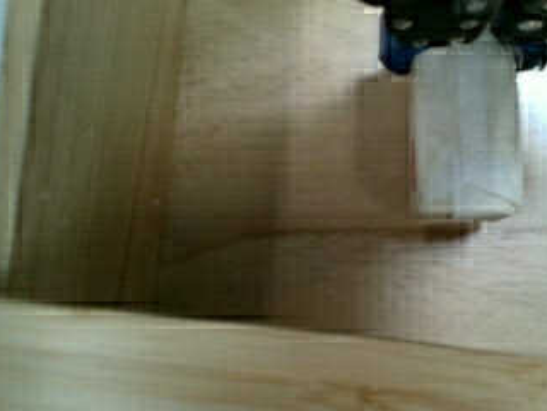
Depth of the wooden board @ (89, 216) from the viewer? 14.6 cm
